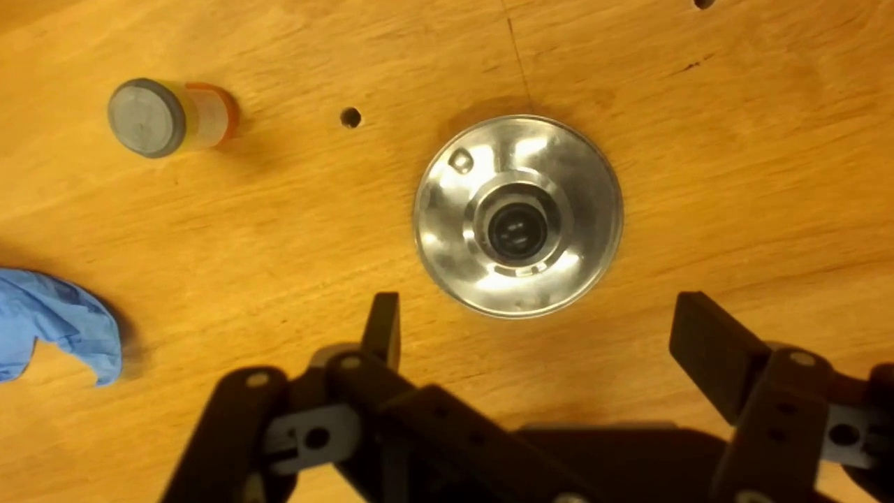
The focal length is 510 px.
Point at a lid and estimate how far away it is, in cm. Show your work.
Location: (517, 289)
Opposite edges: (427, 166), (608, 267)
Apparent span = √((608 − 427)² + (267 − 166)²) = 207 px
Actual span ≈ 9.5 cm
Depth = focal length × actual span / apparent span = 510 × 9.5 / 207 = 23.4 cm
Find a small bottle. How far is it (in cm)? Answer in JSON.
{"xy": [144, 117], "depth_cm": 18.8}
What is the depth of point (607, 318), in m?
0.255
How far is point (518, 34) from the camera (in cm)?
22.2
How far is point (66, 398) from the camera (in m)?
0.286
